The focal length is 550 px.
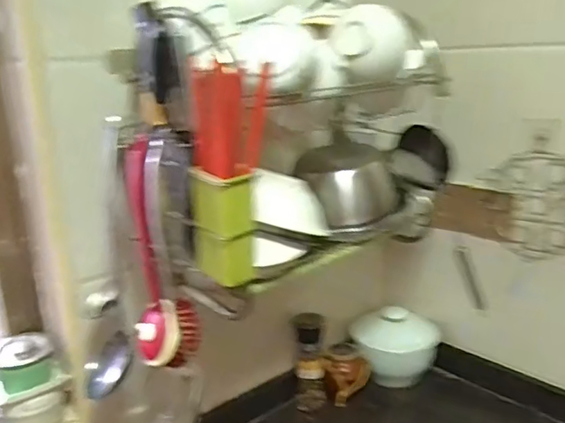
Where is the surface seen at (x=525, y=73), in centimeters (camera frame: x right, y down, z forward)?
(42.5, -24.2, 97.1)

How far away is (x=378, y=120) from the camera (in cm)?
108.3

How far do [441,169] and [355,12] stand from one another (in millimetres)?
299

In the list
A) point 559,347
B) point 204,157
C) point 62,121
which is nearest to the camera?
point 204,157

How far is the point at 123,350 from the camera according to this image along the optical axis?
2.329ft

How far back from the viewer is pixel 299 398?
1.04 m

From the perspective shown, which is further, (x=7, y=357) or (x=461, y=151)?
(x=461, y=151)

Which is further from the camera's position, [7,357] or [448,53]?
[448,53]

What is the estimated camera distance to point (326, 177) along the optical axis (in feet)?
2.80

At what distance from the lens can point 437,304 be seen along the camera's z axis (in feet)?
3.55

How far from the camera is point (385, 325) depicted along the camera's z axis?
3.646 ft

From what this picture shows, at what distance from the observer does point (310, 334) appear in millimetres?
1011

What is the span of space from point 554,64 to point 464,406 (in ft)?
2.10

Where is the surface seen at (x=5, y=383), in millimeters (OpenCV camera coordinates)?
(-385, 239, 770)

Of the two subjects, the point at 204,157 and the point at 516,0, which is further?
the point at 516,0

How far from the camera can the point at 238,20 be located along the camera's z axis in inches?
29.52

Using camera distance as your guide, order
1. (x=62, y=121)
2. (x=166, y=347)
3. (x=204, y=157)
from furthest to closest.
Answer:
(x=62, y=121) → (x=166, y=347) → (x=204, y=157)

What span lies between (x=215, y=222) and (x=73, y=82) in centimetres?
31.4

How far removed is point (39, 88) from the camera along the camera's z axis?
705 millimetres

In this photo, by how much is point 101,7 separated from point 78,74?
0.323 feet

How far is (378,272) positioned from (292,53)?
72.1cm

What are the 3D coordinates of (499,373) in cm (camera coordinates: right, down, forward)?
(41.9, 31.4, 106.6)

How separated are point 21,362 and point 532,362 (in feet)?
2.74
